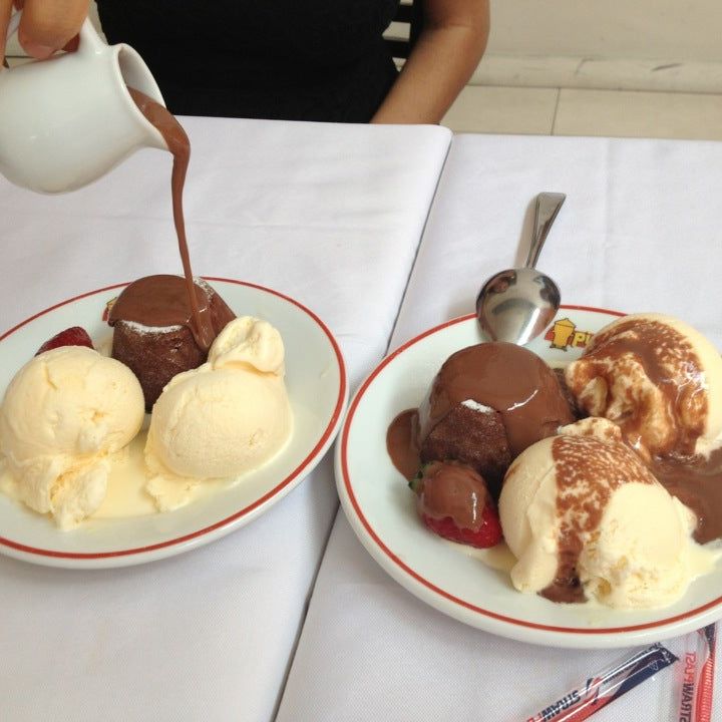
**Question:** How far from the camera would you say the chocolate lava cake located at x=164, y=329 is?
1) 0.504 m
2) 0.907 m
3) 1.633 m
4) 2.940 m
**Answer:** 1)

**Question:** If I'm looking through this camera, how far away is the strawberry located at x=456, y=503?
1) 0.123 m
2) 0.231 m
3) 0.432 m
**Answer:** 3)

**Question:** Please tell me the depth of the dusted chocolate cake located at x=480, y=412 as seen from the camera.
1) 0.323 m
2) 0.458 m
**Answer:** 2)

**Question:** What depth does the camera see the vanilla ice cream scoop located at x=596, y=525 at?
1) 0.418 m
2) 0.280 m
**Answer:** 1)

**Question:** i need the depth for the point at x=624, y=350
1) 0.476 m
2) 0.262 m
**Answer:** 1)

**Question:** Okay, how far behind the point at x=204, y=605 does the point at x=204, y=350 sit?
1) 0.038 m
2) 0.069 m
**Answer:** 2)

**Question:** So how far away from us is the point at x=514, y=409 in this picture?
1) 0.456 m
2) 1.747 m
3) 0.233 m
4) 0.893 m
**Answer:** 1)

